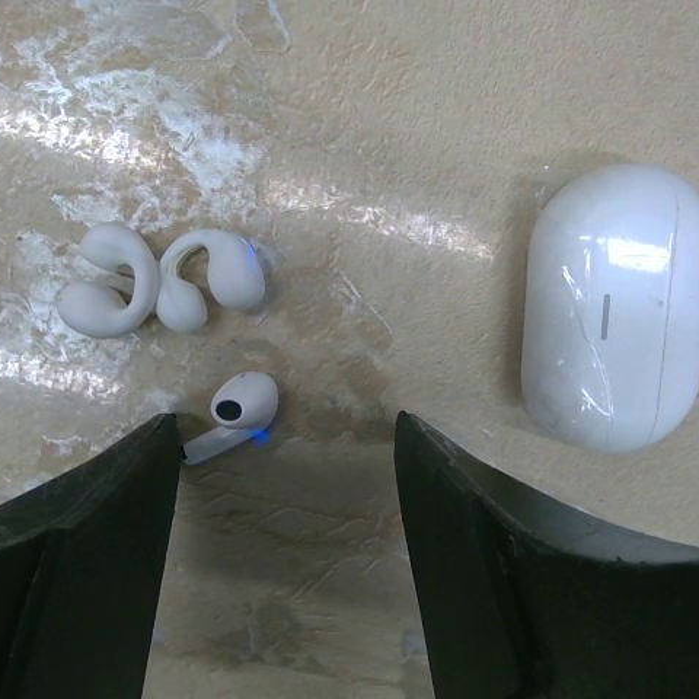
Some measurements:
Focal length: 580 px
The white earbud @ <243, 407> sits 2cm from the gripper's fingertips.
